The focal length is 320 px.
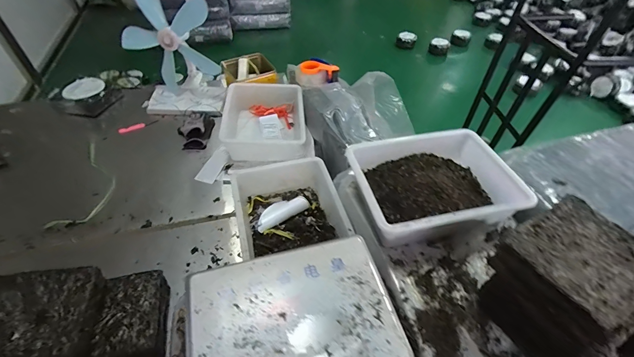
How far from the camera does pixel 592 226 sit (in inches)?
21.81

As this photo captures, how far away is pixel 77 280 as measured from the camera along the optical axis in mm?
658

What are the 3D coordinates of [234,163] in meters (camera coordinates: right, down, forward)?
(-0.280, -0.049, 1.086)

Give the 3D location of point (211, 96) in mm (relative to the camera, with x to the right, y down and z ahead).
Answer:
(-446, -344, 1357)

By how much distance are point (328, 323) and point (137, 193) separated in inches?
31.98

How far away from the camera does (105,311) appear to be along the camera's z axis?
0.68 m

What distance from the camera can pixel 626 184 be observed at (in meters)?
0.76

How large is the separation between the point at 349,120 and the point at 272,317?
747 mm

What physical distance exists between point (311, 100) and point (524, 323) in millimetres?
899

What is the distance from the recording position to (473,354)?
1.902 feet

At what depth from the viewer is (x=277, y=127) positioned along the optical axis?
1.25 m

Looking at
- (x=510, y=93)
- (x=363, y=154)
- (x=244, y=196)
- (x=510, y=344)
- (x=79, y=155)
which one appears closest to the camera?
(x=510, y=344)

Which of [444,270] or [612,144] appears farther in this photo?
[612,144]

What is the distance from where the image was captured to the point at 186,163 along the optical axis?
1.11m

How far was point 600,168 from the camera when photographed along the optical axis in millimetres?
794

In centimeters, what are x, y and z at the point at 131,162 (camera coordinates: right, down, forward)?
(-67.9, -5.8, 117.2)

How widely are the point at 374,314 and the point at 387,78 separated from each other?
3.655ft

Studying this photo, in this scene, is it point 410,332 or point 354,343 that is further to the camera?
point 410,332

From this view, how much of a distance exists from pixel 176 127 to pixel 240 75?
375 mm

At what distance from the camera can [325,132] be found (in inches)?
43.06

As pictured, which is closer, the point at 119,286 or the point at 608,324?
the point at 608,324

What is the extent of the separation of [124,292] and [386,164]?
0.70 meters

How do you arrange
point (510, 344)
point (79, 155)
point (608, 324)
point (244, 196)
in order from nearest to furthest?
point (608, 324) → point (510, 344) → point (244, 196) → point (79, 155)
